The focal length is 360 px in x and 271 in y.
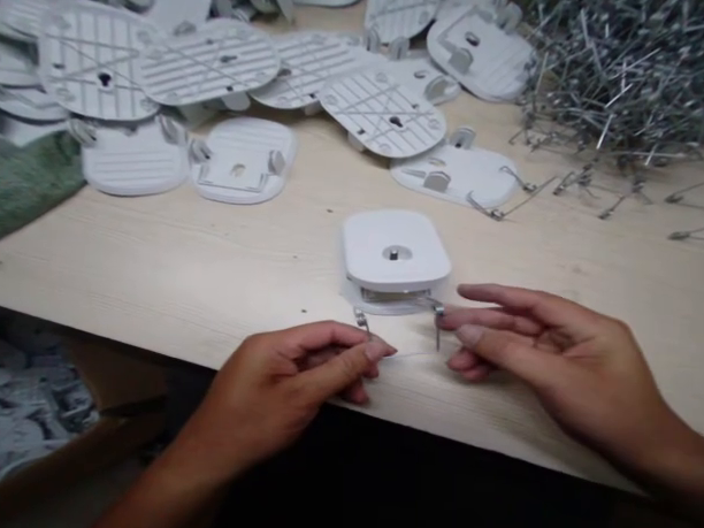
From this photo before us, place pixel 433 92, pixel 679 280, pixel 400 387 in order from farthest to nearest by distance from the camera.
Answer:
pixel 433 92 → pixel 679 280 → pixel 400 387

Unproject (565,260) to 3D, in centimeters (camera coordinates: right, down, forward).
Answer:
(20.0, -0.4, 33.3)

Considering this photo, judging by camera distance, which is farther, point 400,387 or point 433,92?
point 433,92

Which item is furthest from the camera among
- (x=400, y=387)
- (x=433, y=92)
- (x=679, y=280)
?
(x=433, y=92)

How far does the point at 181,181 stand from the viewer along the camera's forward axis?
35.6 cm

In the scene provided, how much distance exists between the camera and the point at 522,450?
0.25m

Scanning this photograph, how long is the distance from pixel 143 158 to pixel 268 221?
0.468ft

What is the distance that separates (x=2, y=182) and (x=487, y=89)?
0.46 meters

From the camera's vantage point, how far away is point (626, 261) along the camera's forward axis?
1.089ft

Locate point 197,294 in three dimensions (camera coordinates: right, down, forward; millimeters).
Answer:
(-129, 35, 311)

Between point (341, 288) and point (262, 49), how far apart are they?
295 mm

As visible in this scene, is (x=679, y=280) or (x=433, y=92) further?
(x=433, y=92)

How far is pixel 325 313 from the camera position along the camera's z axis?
306mm

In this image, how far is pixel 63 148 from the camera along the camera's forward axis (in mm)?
353

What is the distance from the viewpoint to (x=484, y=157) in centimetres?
36.7

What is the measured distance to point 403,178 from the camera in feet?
1.18

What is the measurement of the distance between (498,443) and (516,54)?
0.49m

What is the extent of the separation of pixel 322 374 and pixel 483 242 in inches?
8.82

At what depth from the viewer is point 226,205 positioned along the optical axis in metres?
0.35

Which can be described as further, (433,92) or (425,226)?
(433,92)

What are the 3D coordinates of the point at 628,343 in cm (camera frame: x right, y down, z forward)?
(15.7, 6.0, 19.4)

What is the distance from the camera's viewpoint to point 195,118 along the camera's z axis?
1.266 feet

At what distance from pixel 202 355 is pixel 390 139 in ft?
0.98
